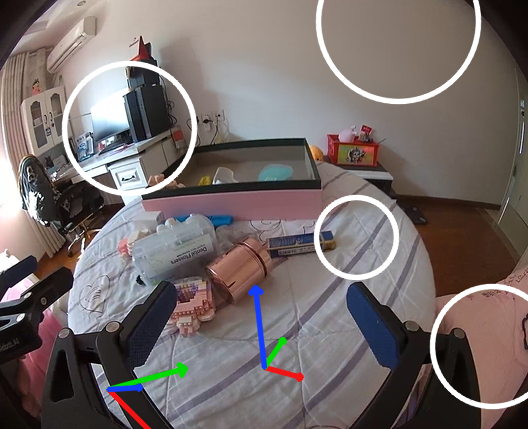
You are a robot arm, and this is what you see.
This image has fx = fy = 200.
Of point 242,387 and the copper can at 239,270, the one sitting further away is the copper can at 239,270.
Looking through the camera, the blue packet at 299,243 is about 22.3 cm away.
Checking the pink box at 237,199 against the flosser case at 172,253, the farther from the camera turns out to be the pink box.
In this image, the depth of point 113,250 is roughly 26.0 cm.
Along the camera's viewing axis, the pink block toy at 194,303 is 16.3 cm out.
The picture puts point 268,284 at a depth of 19.8 cm.
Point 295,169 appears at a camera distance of 41.4 cm.
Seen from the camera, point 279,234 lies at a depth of 25.9 cm.
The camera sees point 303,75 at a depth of 105.9 cm.
